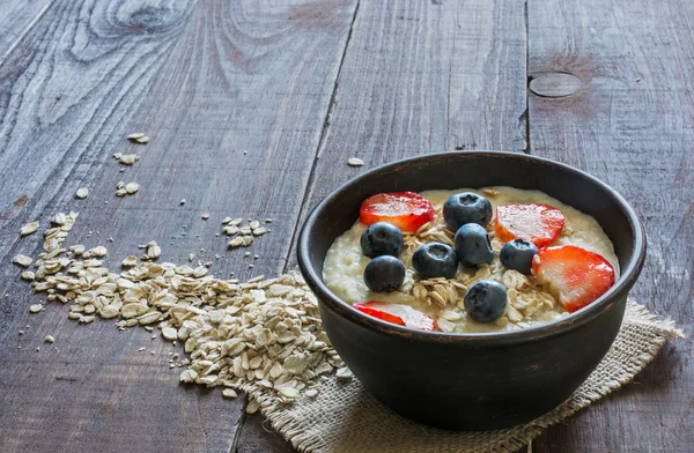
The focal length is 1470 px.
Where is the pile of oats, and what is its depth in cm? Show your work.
Location: (197, 314)
Edge pixels: (16, 257), (349, 374)
Span in the image = sqrt((349 - 16)**2 + (374 - 257)**2) = 353 px
Real span ~ 16.0 cm
Depth = focal length * real span / span in the image = 1470 * 16.0 / 353 = 66.6 cm
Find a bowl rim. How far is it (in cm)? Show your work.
Location: (474, 338)
Edge pixels: (301, 265), (641, 265)
Span in the image = 641 - 301 = 340 px
Real span ~ 12.6 cm
Depth = focal length * real span / span in the image = 1470 * 12.6 / 340 = 54.5 cm
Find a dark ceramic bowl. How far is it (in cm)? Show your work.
Location: (472, 359)
Edge pixels: (323, 318), (635, 280)
Span in the image = sqrt((635 - 323)**2 + (318 - 280)**2) = 314 px
Real span ~ 11.9 cm
Depth = focal length * real span / span in the image = 1470 * 11.9 / 314 = 55.7 cm
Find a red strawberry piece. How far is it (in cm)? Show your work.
Location: (573, 274)
Edge pixels: (533, 260), (611, 287)
Span in the image = sqrt((611 - 533)**2 + (287 - 260)**2) = 83 px
Real span ~ 3.2 cm
Depth = focal length * real span / span in the image = 1470 * 3.2 / 83 = 56.7 cm
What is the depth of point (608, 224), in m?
0.604
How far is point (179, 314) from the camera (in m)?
0.663
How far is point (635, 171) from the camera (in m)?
0.747
